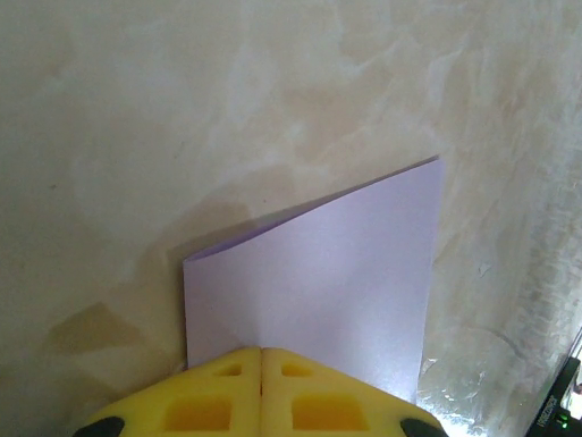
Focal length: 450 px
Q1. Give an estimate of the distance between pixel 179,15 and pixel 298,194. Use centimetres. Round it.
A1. around 4 centimeters

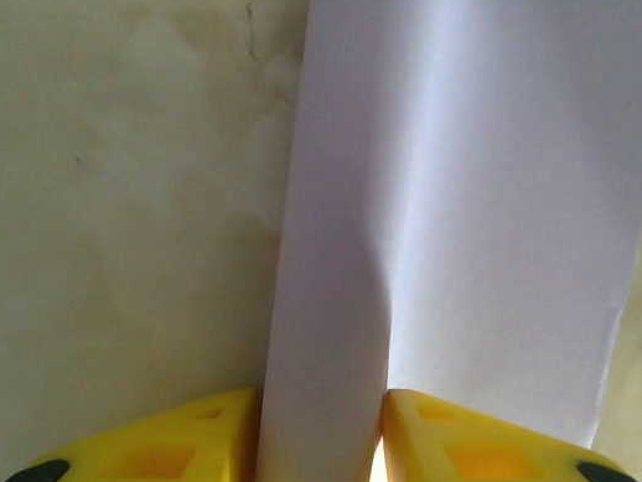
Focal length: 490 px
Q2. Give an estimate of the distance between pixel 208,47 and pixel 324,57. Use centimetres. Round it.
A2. around 2 centimeters

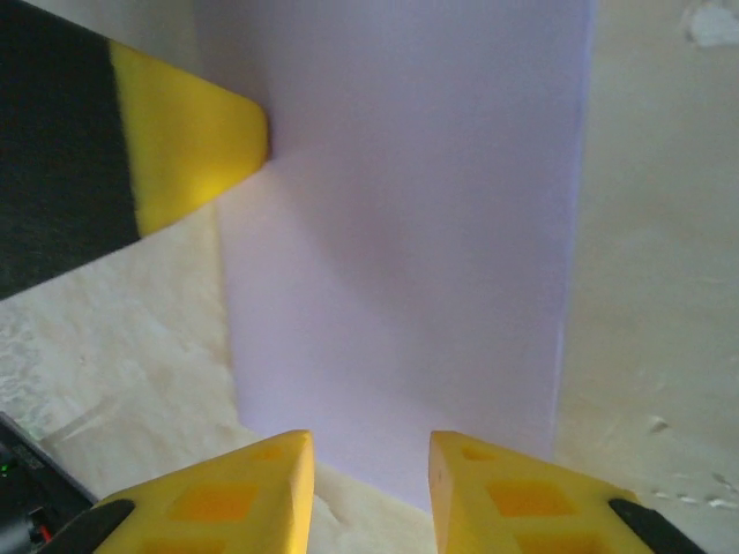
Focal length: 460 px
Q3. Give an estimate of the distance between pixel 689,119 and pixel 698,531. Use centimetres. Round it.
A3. around 7 centimeters

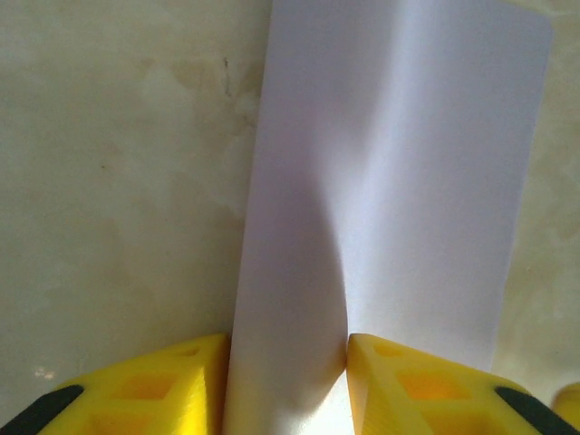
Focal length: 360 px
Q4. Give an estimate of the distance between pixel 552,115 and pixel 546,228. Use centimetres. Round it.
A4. around 4 centimeters

